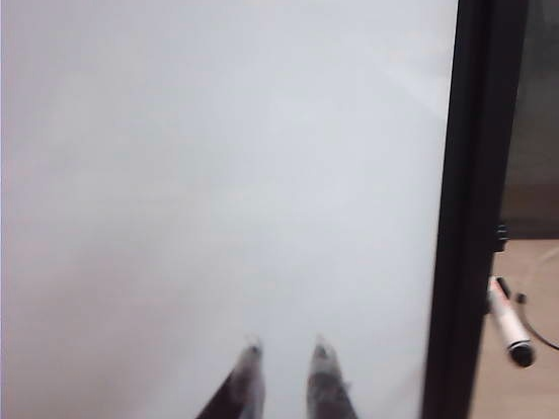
Which edge of the photo, right or left, is the pen at pixel (509, 322) farther from?
(A) right
(B) left
Answer:
B
Is the horizontal gap from the pen at pixel (509, 322) to the left edge bigger than half the image width?
(A) yes
(B) no
Answer:
A
